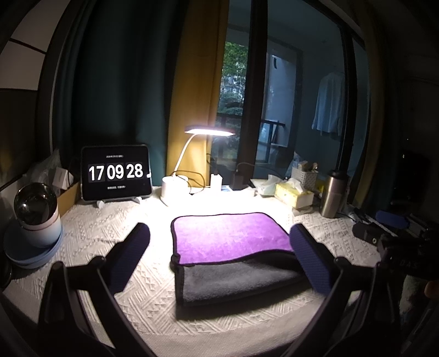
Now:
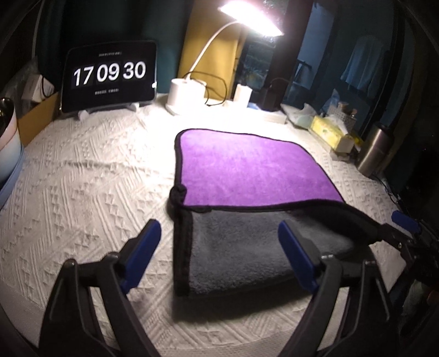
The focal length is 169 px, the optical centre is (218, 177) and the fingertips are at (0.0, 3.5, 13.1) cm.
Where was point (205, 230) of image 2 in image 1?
[191, 275]
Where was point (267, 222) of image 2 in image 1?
[229, 268]
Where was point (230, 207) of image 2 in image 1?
[206, 262]
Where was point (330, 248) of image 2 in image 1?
[273, 278]
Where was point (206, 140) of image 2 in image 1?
[191, 224]
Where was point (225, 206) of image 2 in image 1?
[203, 263]
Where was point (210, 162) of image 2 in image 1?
[194, 238]
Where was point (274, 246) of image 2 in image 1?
[232, 280]
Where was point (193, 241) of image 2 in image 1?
[185, 279]
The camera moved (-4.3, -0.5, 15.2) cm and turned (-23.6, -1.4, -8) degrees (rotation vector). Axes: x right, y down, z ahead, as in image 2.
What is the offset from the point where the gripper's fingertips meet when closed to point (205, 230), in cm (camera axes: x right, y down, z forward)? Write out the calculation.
In image 1: (191, 275)
Lens distortion: too large to triangulate
Estimated depth ≈ 16.0 cm
Right of the camera ≈ -1.3 cm
Down from the camera ≈ 5.2 cm
Offset = (right, down, depth) - fingertips = (-1.3, 5.2, 16.0) - (0.0, 3.5, 13.1) = (-1.3, 1.7, 2.9) cm
If I closed now, would that point be between the fingertips? no
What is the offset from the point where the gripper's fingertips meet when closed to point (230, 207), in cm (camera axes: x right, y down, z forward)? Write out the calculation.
In image 1: (206, 262)
Lens distortion: too large to triangulate
Estimated depth ≈ 19.2 cm
Right of the camera = (x - centre x) × depth / focal length = (230 - 218) × 19.2 / 169 = 1.4 cm
Down from the camera = (y - centre y) × depth / focal length = (207 - 177) × 19.2 / 169 = 3.4 cm
Offset = (right, down, depth) - fingertips = (1.4, 3.4, 19.2) - (0.0, 3.5, 13.1) = (1.4, -0.1, 6.1) cm
If I closed now, would that point be between the fingertips? no
